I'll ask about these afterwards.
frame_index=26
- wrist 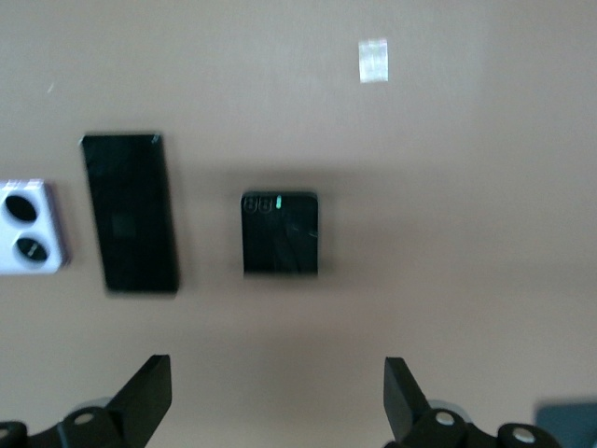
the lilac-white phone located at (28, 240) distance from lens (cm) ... 34.1
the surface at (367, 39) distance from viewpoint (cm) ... 29.8
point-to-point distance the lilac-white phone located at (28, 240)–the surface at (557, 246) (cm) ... 50.9
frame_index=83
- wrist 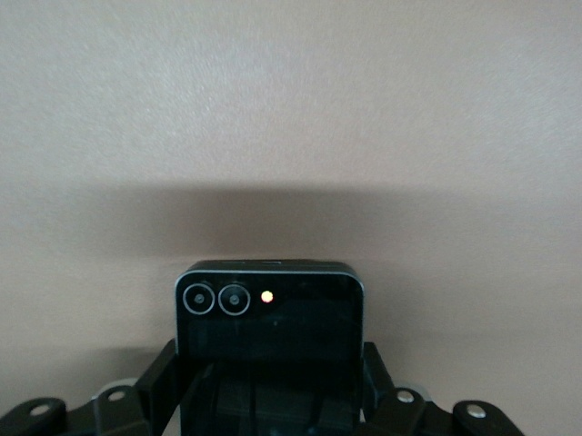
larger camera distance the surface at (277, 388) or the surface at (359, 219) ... surface at (359, 219)
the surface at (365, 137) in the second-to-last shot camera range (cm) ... 32.1
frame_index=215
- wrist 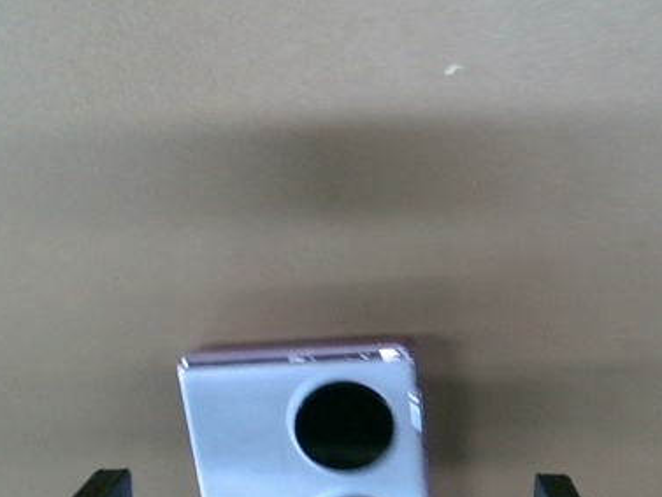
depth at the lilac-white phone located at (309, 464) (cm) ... 21.6
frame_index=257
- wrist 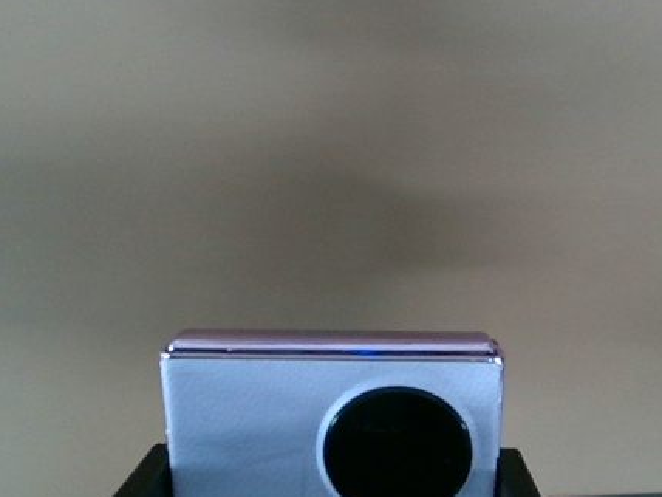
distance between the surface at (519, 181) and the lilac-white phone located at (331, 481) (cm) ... 18.8
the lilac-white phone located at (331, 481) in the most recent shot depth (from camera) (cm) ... 13.1
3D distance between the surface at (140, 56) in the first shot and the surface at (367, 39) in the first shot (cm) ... 19.2
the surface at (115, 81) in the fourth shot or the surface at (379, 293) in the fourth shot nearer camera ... surface at (115, 81) in the fourth shot
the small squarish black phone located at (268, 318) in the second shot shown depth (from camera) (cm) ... 13.1
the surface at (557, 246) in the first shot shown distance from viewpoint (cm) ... 34.8
